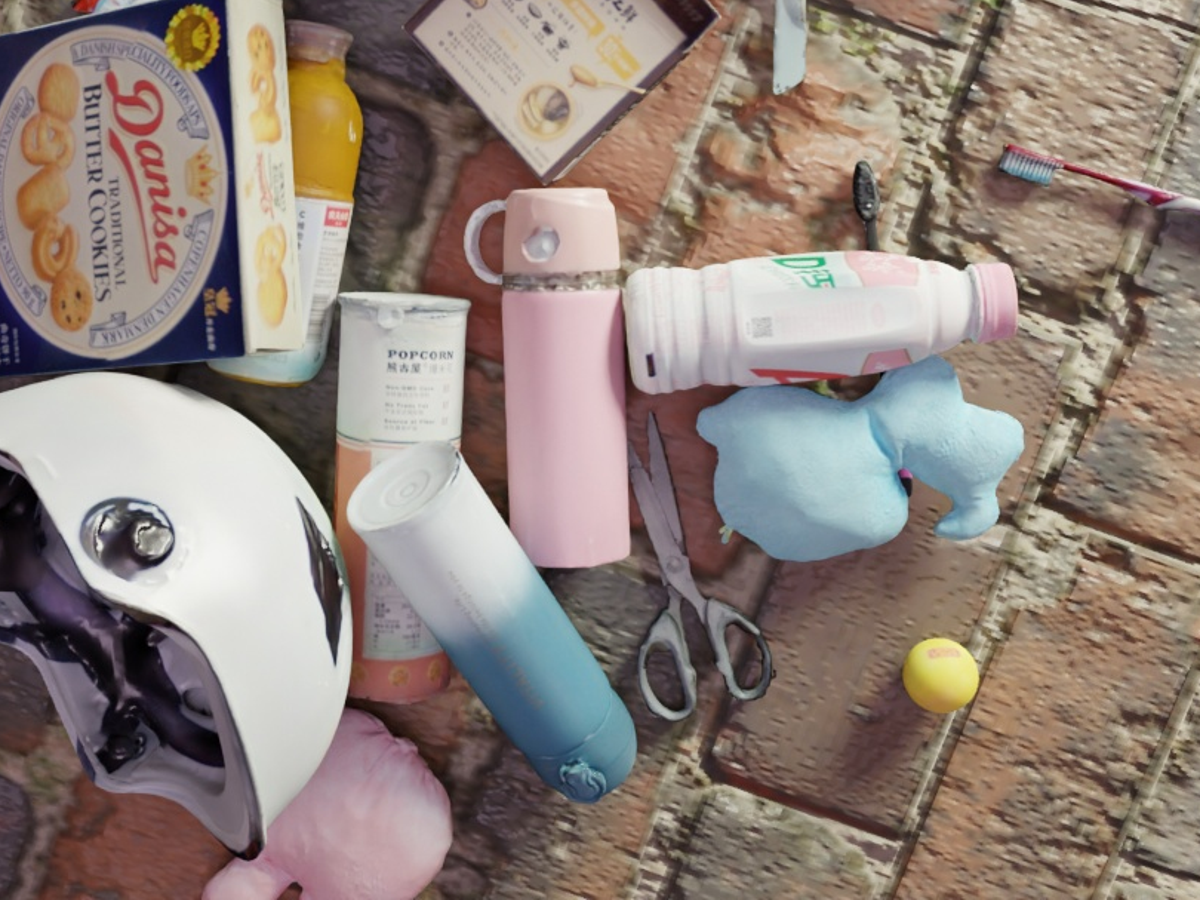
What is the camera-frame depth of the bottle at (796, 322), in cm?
71.1
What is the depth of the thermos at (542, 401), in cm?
73.2
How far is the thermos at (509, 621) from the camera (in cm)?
70.6
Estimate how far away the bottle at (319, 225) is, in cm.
72.3
